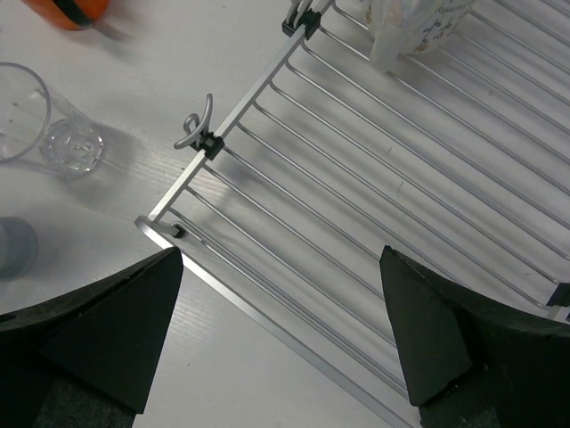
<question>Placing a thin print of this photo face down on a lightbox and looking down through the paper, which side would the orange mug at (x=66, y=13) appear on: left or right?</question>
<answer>Right</answer>
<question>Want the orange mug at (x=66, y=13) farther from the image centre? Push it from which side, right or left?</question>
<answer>Right</answer>
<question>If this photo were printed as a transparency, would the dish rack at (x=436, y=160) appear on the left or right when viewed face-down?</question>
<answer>Left</answer>
